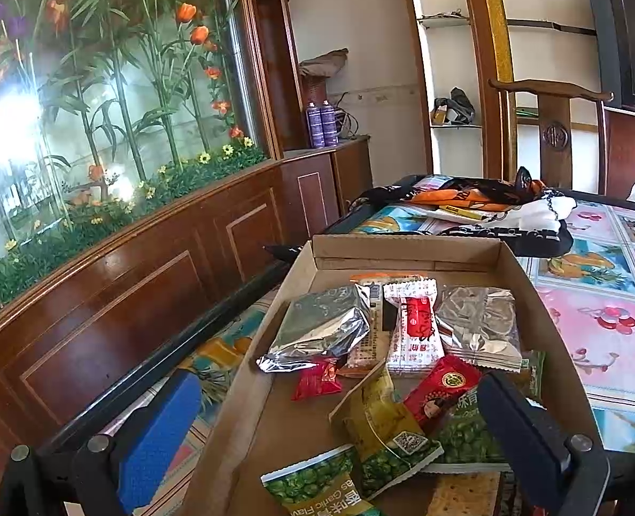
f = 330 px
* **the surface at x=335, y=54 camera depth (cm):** 155.4
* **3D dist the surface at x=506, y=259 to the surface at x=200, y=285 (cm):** 101.3
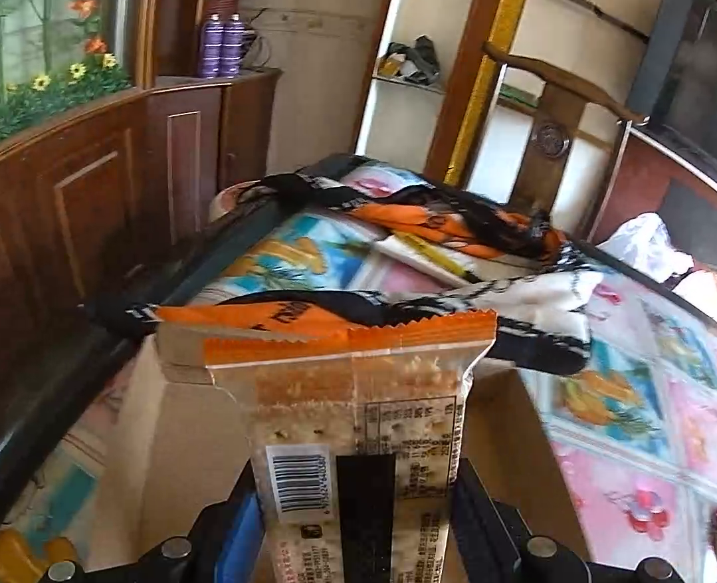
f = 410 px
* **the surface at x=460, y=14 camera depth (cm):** 113.9
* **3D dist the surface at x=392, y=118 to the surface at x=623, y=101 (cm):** 86.1
